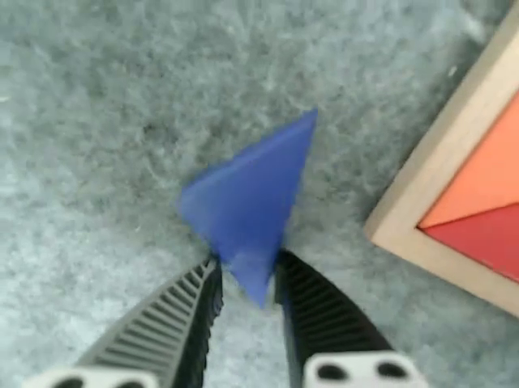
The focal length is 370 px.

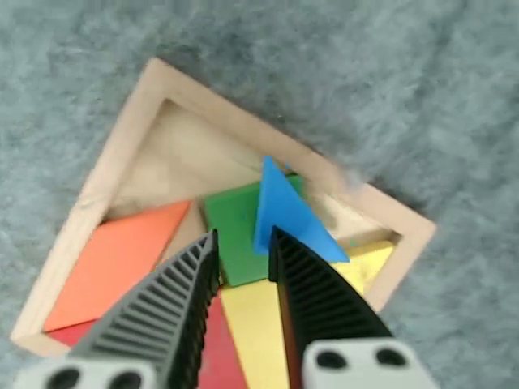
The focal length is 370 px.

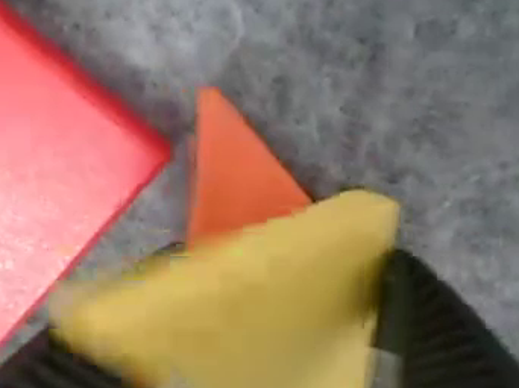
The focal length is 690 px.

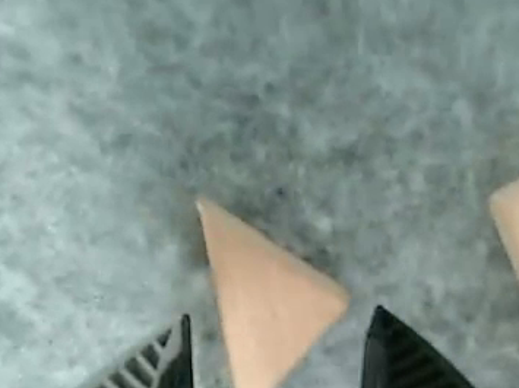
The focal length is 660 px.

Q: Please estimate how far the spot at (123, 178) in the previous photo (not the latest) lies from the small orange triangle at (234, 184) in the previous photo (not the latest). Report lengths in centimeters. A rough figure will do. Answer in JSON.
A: {"answer_cm": 2}
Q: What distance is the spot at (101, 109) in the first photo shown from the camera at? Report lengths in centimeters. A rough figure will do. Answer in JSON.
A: {"answer_cm": 10}
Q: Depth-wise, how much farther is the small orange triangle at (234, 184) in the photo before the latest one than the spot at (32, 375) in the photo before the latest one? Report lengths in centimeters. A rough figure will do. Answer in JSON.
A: {"answer_cm": 3}
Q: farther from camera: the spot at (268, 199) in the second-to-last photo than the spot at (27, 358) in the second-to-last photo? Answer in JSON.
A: {"answer": true}
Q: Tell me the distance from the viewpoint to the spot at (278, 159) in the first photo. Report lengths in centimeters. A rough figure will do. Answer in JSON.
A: {"answer_cm": 10}
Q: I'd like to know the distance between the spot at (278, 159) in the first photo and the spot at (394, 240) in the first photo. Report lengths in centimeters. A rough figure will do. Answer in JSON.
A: {"answer_cm": 4}
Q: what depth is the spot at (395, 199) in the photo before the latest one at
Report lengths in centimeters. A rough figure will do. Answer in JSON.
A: {"answer_cm": 13}
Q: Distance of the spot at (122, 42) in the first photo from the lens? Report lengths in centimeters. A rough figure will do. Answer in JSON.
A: {"answer_cm": 9}
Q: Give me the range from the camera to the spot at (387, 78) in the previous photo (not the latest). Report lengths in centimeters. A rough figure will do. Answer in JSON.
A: {"answer_cm": 13}
